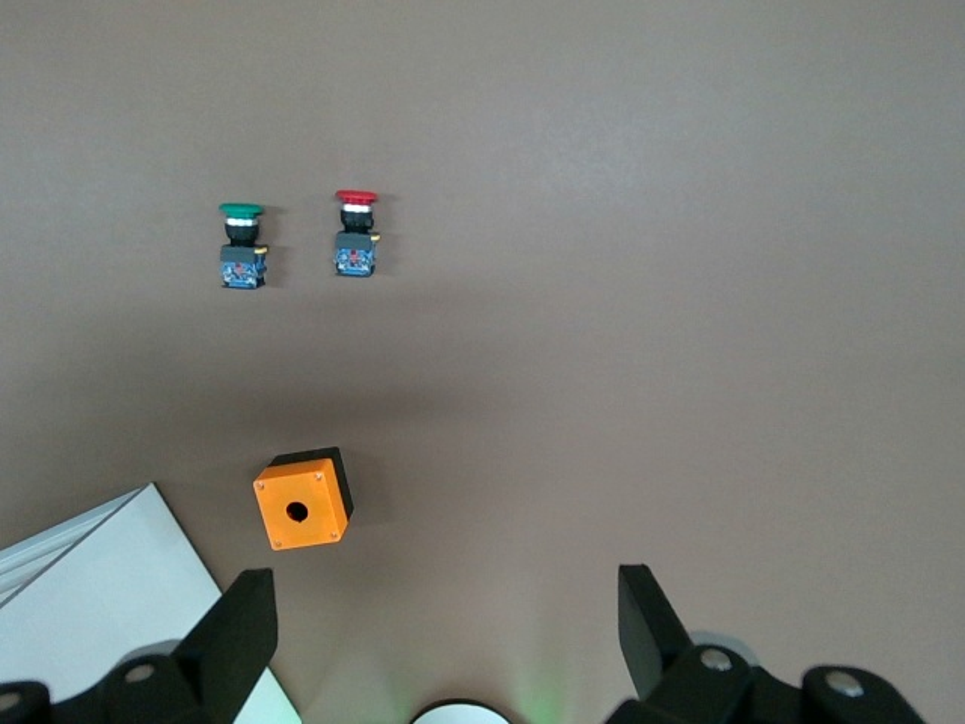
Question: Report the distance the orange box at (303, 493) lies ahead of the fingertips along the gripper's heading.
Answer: 39.8 centimeters.

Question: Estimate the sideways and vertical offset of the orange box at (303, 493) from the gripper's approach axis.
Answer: 16.4 centimeters left / 11.4 centimeters down.

